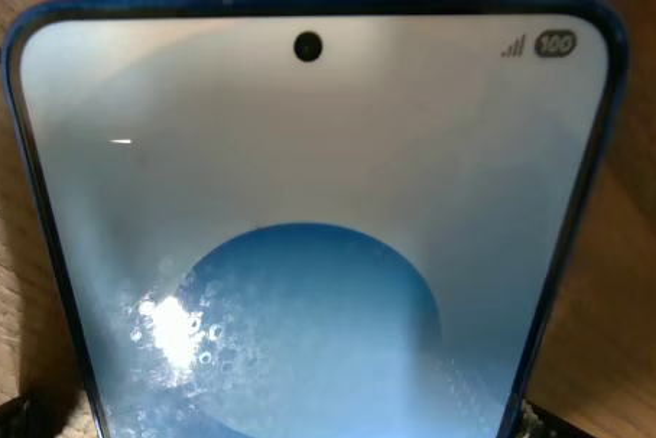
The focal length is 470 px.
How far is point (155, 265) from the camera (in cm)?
7.5
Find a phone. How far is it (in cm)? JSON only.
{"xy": [312, 166], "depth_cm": 6.7}
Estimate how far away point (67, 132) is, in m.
0.066
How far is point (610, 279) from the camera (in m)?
0.079
